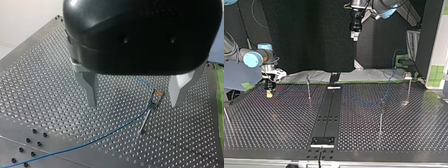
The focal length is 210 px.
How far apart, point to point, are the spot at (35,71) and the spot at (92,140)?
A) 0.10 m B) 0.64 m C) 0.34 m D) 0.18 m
C)
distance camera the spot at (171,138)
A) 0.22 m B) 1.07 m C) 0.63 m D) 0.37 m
C)
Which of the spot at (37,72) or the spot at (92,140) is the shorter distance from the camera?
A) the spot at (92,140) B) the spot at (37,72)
A)
